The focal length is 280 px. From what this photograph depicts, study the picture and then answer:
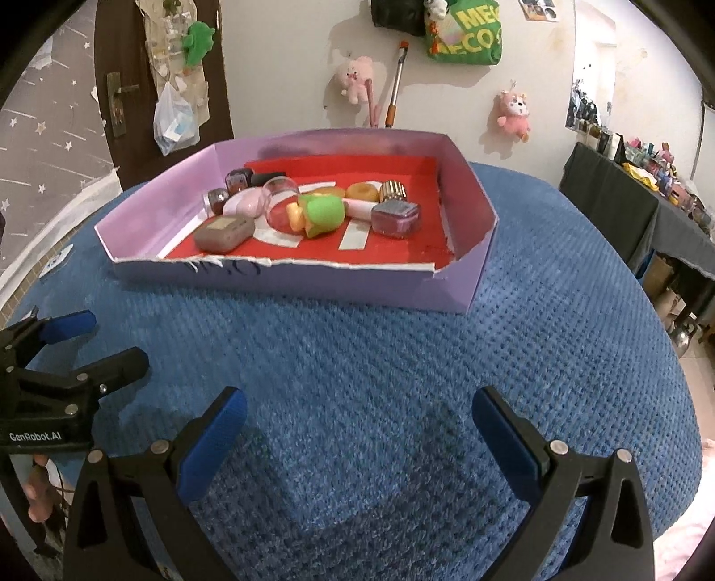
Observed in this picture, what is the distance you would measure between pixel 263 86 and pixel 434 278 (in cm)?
148.9

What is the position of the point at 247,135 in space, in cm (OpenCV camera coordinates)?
(-61.2, -96.6, 119.7)

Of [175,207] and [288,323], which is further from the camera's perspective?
[175,207]

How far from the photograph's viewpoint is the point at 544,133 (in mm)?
930

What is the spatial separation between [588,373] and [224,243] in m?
0.288

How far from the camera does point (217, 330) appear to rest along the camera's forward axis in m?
0.163

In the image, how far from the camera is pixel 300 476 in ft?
0.345

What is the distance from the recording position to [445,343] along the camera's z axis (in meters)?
0.153

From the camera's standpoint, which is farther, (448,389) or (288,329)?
(288,329)

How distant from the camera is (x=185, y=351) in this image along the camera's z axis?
15.1 cm

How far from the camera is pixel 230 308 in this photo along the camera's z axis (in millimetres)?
176

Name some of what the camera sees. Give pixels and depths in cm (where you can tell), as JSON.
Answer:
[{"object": "dark cluttered side table", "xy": [626, 197]}, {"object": "brown case", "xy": [224, 233], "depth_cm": 20.4}, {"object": "clear cup", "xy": [280, 197]}, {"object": "shallow purple box", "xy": [474, 273], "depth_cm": 13.9}]

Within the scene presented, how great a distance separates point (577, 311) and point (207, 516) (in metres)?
0.273

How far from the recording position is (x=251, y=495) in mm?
97

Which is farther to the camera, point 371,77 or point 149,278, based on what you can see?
point 371,77

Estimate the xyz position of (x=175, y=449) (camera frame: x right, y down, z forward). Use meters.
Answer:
(-0.055, 0.042, 0.061)

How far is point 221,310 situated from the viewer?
17.4 centimetres

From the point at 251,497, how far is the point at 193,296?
15.3 centimetres
